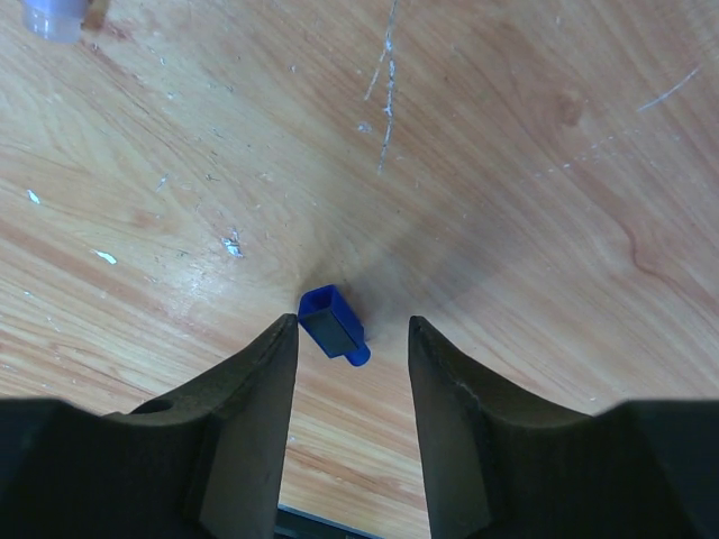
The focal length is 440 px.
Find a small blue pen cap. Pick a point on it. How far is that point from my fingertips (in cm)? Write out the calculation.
Where the fingertips would meet: at (337, 324), depth ≈ 14.9 cm
Small blue pen cap: at (326, 314), depth ≈ 13.8 cm
Ahead = object depth − fingertip depth = 13.8 − 14.9 = -1.1 cm
Right of the fingertips ≈ -0.3 cm
Down from the fingertips ≈ -0.4 cm
Total distance = √(ahead² + right² + down²) = √((-1.1)² + (-0.3)² + (-0.4)²) = 1.2 cm
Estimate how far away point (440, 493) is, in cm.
9.2
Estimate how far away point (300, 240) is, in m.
0.133
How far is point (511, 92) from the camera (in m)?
0.101
